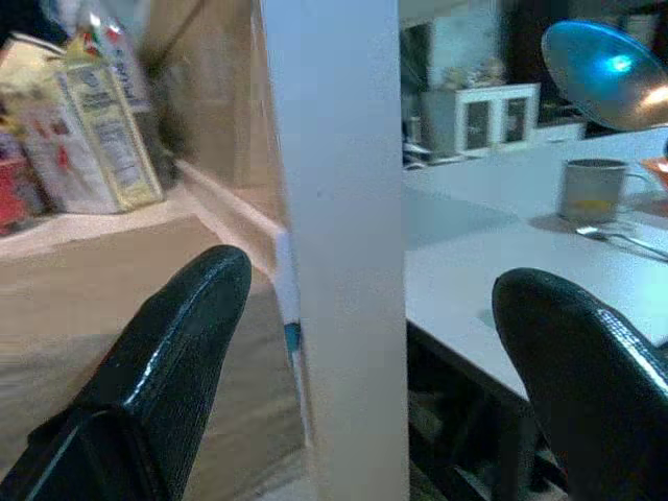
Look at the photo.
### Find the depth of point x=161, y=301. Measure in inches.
About 2.9in from the camera.

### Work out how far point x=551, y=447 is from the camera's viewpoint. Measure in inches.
Approximately 3.2in.

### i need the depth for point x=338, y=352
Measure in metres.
The camera is 0.342m from point x=338, y=352.

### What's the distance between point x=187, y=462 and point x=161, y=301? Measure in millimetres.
Somewhere around 28mm.

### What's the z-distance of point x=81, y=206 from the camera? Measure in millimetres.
About 498mm.

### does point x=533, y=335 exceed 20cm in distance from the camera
No.

